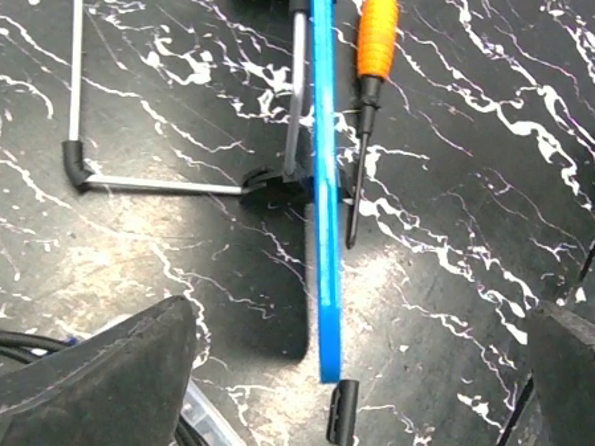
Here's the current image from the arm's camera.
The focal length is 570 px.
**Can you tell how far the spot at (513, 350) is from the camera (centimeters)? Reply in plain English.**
Seen from the camera, the spot at (513, 350) lies at a depth of 40.3 centimeters.

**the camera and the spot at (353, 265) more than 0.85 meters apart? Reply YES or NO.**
NO.

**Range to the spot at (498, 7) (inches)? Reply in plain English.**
Measured from the camera, the spot at (498, 7) is 18.6 inches away.

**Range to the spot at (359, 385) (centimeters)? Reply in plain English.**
From the lens, the spot at (359, 385) is about 36.6 centimeters away.

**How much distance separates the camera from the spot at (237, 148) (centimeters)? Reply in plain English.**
Along the camera's viewing axis, the spot at (237, 148) is 38.0 centimeters out.

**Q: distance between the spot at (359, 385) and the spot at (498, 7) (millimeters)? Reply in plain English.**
As the crow flies, the spot at (359, 385) to the spot at (498, 7) is 335 millimeters.

